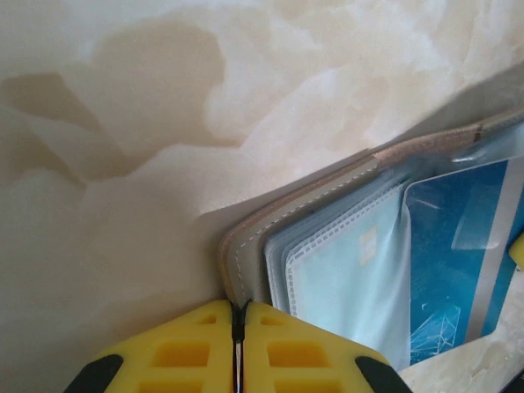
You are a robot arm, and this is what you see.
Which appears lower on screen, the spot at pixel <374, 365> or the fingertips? the spot at pixel <374, 365>
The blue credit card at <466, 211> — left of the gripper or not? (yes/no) no
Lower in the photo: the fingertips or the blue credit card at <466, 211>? the fingertips
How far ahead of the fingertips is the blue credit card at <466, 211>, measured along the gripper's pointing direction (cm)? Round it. 3
